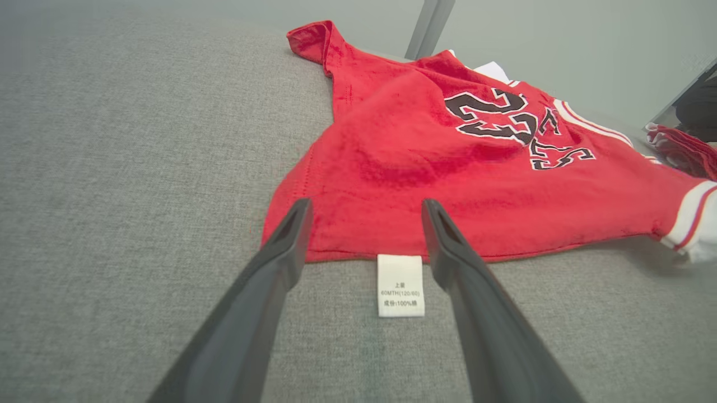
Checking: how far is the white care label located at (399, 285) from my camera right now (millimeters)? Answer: 146mm
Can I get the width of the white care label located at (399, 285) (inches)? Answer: 1.0in
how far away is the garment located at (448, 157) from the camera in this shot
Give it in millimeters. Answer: 204mm
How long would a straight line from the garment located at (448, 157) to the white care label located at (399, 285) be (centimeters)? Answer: 10.6cm
